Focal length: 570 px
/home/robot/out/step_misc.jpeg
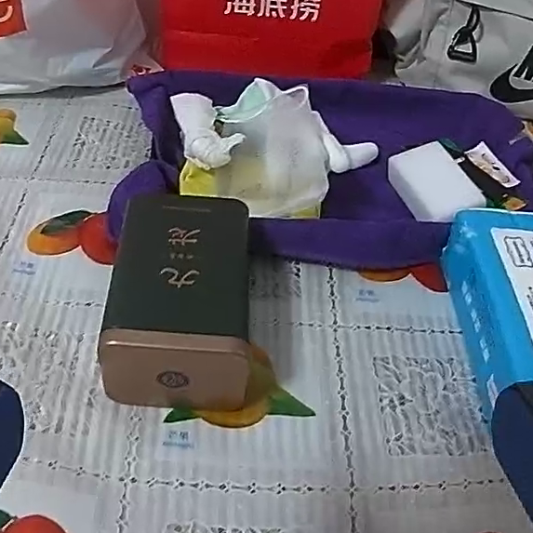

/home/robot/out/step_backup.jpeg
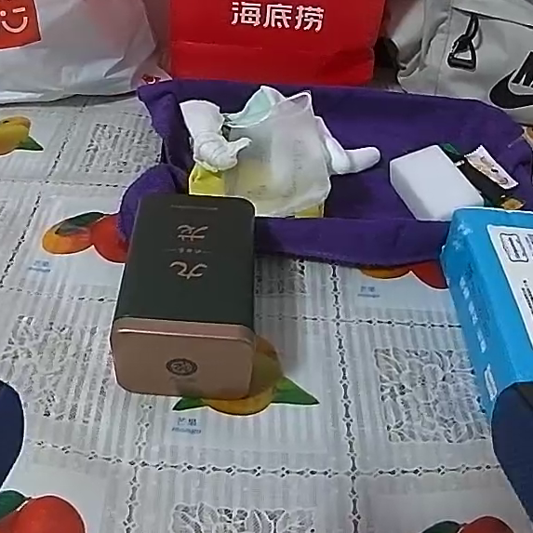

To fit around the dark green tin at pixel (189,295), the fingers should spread 7.8 centimeters.
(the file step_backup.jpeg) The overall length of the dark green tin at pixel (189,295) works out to 13.1 centimeters.
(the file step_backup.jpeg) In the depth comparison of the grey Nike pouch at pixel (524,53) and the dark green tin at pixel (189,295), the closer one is the dark green tin.
